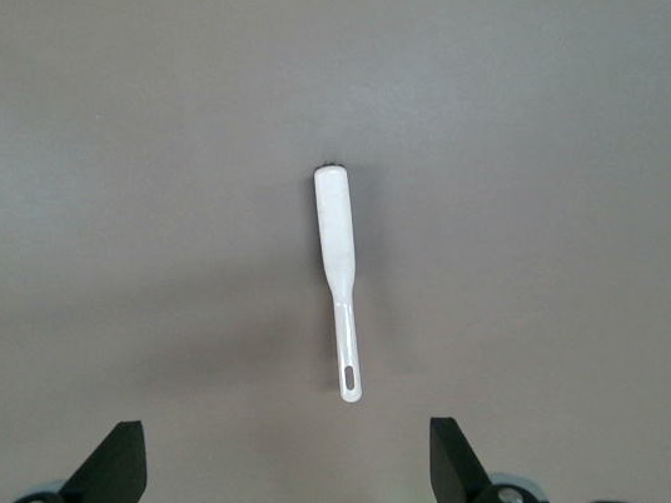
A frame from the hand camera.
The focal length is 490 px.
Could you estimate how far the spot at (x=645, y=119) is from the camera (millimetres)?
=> Approximately 596 millimetres.
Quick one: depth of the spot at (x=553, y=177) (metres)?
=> Approximately 0.607 metres.
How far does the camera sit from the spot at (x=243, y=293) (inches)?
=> 24.9 inches.
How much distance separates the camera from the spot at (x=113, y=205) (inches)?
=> That's 24.0 inches.
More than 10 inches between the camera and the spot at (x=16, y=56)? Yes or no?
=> yes
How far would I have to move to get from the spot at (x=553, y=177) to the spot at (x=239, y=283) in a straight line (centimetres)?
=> It comes to 41.9 centimetres.
